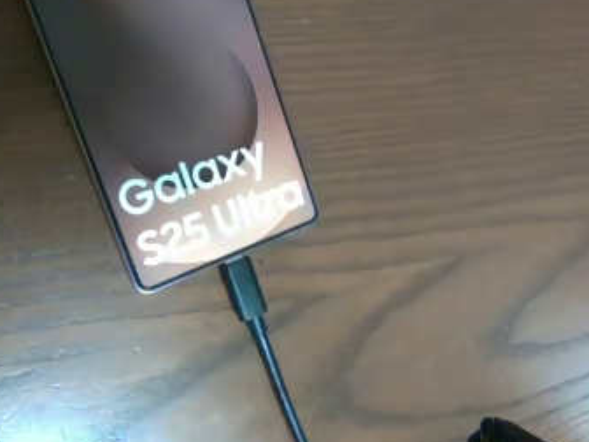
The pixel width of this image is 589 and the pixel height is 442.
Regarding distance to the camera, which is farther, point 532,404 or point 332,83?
point 532,404

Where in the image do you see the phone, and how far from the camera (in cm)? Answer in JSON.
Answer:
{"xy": [167, 93], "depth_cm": 19.9}

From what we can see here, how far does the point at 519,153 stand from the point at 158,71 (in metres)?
0.188

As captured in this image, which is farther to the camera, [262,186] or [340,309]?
[340,309]

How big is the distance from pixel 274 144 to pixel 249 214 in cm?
2.8

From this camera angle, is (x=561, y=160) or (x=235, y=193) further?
(x=561, y=160)

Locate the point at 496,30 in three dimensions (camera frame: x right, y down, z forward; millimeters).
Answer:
(97, -92, 292)

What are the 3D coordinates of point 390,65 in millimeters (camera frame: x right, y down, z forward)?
(41, -68, 260)

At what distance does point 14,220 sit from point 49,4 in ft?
0.235

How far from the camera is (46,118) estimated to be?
0.616ft

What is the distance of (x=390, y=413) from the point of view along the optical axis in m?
0.255

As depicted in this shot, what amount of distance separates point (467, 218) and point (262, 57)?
0.419 ft

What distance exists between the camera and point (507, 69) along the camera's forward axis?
0.968ft

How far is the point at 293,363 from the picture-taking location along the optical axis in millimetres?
232

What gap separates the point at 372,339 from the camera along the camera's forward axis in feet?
0.825

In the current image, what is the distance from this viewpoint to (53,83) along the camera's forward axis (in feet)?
0.621

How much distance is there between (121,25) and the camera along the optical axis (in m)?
0.192

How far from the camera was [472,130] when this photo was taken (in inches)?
11.13
